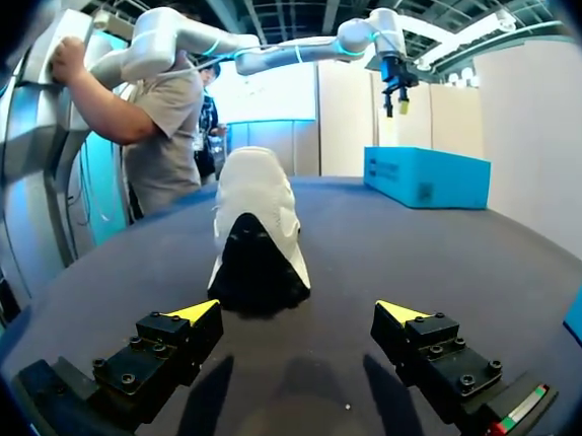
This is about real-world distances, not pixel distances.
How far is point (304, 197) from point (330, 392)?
19.68 inches

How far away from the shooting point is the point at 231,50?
1.781 feet

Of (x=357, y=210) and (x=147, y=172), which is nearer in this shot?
(x=357, y=210)

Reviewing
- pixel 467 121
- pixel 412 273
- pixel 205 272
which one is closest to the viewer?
pixel 412 273

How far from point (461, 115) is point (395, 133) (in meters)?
0.837

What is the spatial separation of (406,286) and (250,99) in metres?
1.948

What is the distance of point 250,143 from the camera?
1985 mm

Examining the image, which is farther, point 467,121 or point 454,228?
point 467,121

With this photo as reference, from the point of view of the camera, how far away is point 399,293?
0.553ft

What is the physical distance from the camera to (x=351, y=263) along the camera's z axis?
0.230 meters

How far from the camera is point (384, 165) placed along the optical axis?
566 mm

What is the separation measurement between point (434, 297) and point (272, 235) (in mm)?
156

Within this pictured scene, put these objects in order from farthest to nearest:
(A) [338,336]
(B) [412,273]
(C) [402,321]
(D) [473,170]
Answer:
(D) [473,170], (B) [412,273], (A) [338,336], (C) [402,321]

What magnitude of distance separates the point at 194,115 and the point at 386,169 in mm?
639

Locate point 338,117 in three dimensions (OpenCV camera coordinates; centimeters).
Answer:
(45.2, -99.2, 189.4)

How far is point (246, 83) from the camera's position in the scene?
1635 mm

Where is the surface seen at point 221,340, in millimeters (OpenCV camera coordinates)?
(-51, 87, 129)

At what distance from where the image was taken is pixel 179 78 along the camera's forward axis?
0.491m

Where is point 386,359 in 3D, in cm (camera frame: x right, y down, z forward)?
(6.1, 9.0, 10.5)

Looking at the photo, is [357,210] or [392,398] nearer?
[392,398]

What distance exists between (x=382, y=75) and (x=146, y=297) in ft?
2.416

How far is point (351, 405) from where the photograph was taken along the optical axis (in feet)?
0.257

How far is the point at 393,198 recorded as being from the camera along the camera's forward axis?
1.699 ft
